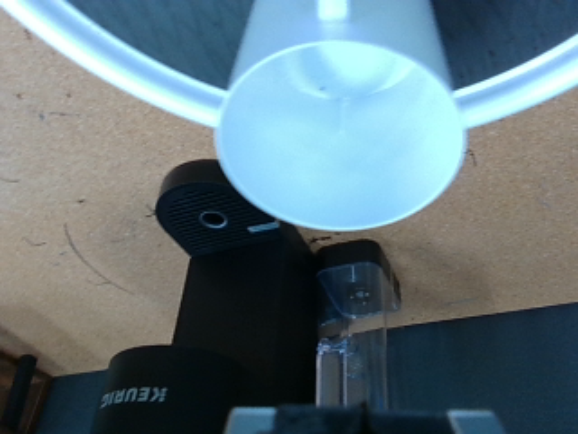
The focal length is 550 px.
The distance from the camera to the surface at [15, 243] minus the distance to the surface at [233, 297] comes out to 11.7 cm.
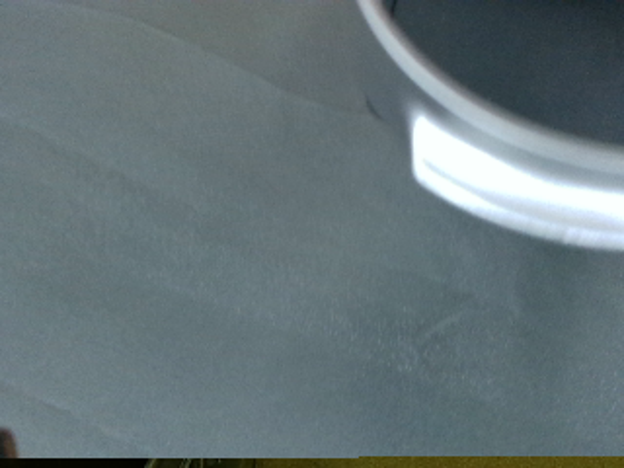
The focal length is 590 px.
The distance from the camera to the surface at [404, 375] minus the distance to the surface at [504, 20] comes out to 7.5 cm.
